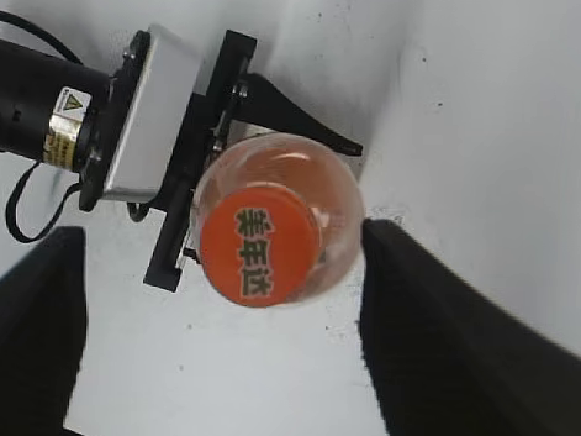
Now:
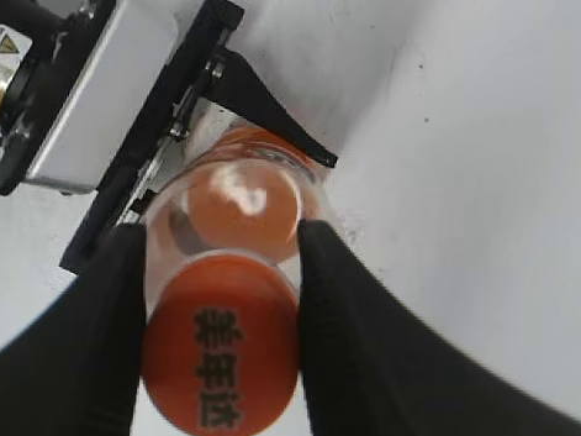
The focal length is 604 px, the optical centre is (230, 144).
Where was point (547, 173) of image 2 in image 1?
[560, 132]
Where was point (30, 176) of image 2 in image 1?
[106, 188]
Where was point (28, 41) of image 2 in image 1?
[88, 96]
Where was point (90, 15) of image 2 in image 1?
[132, 56]
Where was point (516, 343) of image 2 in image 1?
[570, 296]
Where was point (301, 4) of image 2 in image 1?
[308, 28]
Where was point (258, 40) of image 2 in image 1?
[277, 66]
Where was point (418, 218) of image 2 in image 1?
[451, 194]
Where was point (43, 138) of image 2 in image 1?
[112, 157]
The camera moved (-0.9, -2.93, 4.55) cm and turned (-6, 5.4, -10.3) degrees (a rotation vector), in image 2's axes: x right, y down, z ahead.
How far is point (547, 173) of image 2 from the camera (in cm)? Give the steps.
Same point in image 1: (560, 132)
Lens distortion: small
With the camera's turn undone = (560, 132) rotated by (6, -5.4, 10.3) degrees = (493, 123)
Parallax in x = 493 - 547 = -54 px
Pixels from centre = 493 - 230 = 263 px
Depth = (focal length · move right - pixels from centre · move ahead) / parallax = (604 · (-0.9) - 263 · 4.55) / (-54) = (-543.6 - 1196.65) / (-54) = -1740.25 / (-54) = 32.2 cm
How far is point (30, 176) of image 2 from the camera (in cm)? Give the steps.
Same point in image 1: (106, 188)
Lens distortion: small
With the camera's turn undone = (106, 188) rotated by (6, -5.4, 10.3) degrees = (45, 97)
Parallax in y = 97 - 176 = -79 px
Pixels from centre = 97 - 144 = -47 px
Depth = (focal length · move down - pixels from centre · move ahead) / parallax = (604 · (-2.93) - (-47) · 4.55) / (-79) = (-1769.72 - (-213.85)) / (-79) = -1555.87 / (-79) = 19.7 cm
